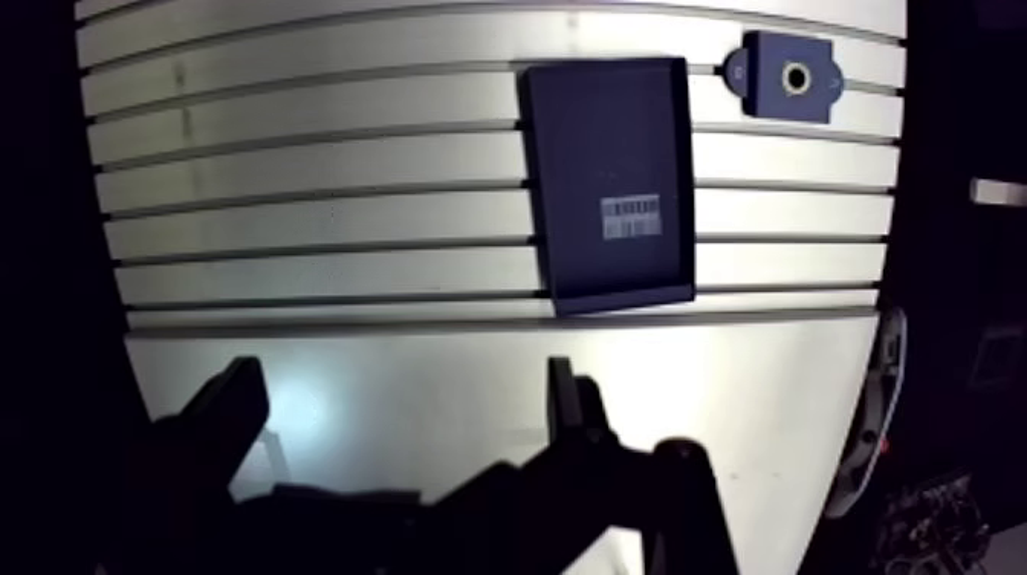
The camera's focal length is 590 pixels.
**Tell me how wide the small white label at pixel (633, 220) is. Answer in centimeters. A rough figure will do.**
3 centimeters.

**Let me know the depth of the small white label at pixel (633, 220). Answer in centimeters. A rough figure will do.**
49 centimeters.

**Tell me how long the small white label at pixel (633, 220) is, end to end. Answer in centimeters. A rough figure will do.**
5 centimeters.

